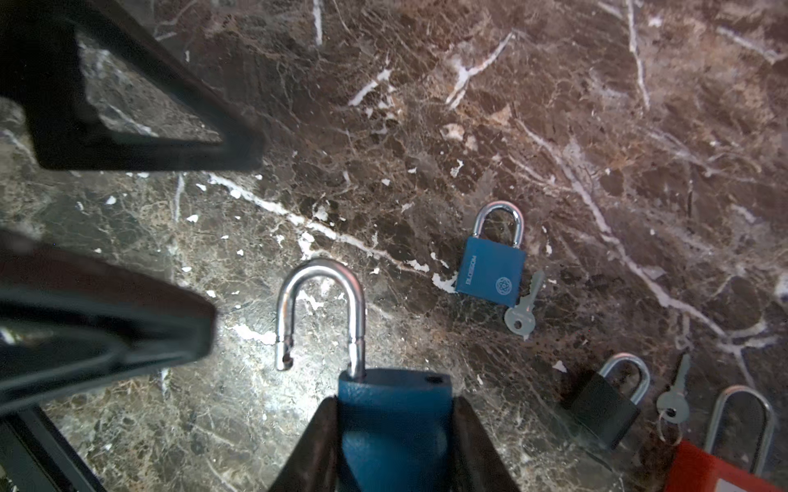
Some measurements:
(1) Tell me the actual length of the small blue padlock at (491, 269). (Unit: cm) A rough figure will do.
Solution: 6
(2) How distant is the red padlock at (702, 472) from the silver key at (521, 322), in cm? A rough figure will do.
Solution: 11
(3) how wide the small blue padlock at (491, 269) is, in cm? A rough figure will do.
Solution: 4
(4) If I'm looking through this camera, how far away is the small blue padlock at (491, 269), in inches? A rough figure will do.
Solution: 7
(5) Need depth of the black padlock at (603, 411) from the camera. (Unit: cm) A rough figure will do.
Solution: 16
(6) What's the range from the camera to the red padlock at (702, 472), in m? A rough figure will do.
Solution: 0.15
